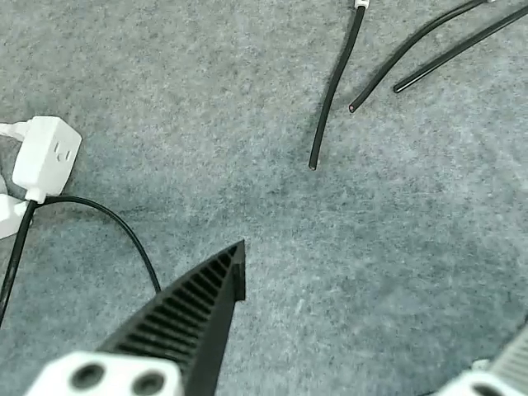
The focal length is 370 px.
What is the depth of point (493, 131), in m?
0.227
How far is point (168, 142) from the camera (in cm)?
25.7
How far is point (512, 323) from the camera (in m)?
0.201
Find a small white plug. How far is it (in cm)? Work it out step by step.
Position in the image: (50, 144)
Endpoints: (34, 200), (58, 117)
Size in the image = sqrt((58 - 34)^2 + (200 - 117)^2) = 86 px
True size ≈ 5.6 cm
Distance = focal length * true size / size in the image = 370 * 5.6 / 86 = 24.1 cm
